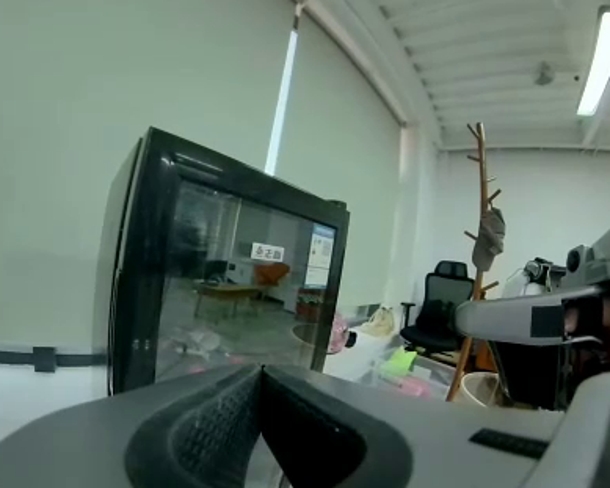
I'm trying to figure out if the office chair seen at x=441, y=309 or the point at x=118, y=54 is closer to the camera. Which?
point at x=118, y=54
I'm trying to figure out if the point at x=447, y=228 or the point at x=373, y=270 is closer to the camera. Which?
point at x=373, y=270
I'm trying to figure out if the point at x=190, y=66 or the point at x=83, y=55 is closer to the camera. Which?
point at x=83, y=55
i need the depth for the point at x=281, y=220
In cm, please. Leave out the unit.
33.4
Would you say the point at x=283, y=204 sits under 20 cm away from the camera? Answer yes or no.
No.
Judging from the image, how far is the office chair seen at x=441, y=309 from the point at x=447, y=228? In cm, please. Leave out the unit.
127.8
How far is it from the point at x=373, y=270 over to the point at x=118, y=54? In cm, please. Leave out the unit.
224.9
